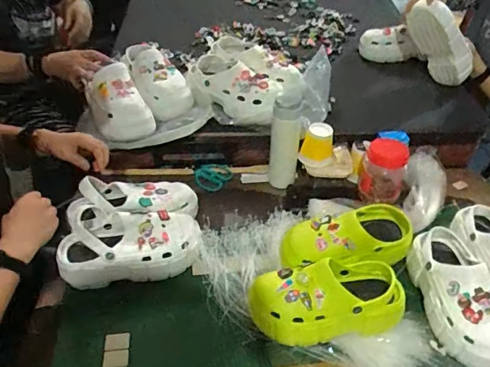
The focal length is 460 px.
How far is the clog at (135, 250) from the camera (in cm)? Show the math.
Opposite edges: (58, 245), (196, 257)
Physical size: about 25.9 cm
Apparent size = sqrt((196 - 58)^2 + (257 - 245)^2) = 139 px
Depth = focal length * physical size / apparent size = 460 * 25.9 / 139 = 85.7 cm
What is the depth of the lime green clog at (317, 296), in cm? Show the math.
Opposite edges: (249, 313), (403, 287)
Physical size: about 26.0 cm
Apparent size = sqrt((403 - 249)^2 + (313 - 287)^2) = 156 px
Depth = focal length * physical size / apparent size = 460 * 26.0 / 156 = 76.7 cm
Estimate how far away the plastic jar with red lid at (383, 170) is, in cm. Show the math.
Opposite edges: (390, 138), (376, 203)
Physical size: about 14.6 cm
Apparent size = sqrt((390 - 376)^2 + (203 - 138)^2) = 66 px
Depth = focal length * physical size / apparent size = 460 * 14.6 / 66 = 101.8 cm
